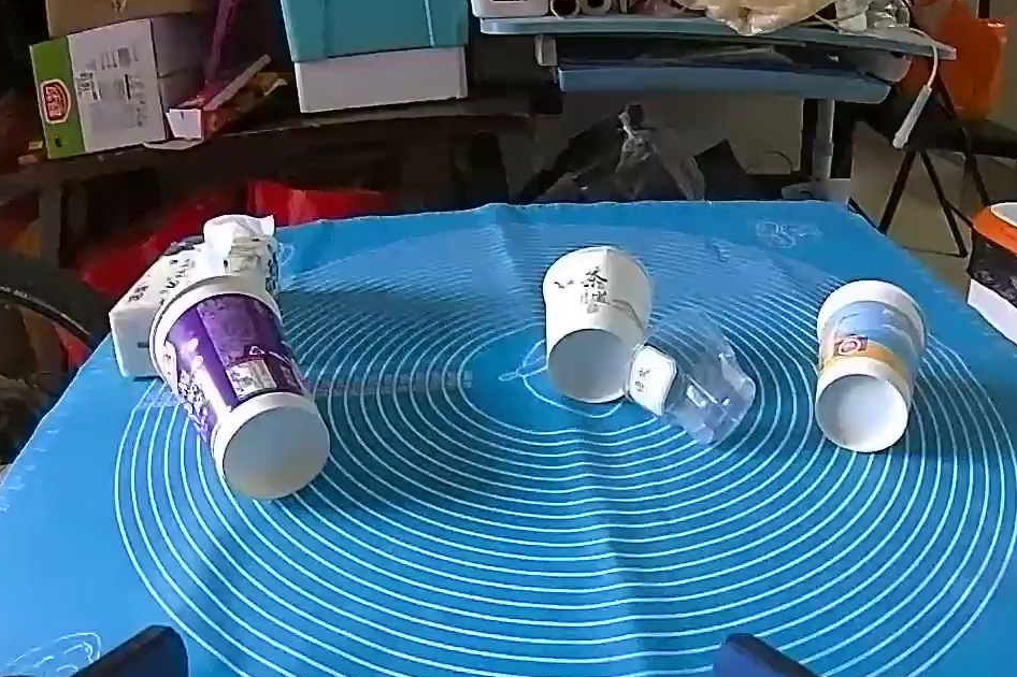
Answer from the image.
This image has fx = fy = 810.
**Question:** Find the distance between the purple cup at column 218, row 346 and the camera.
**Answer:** about 38.1 centimeters

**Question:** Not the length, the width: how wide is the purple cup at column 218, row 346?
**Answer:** about 5.8 centimeters

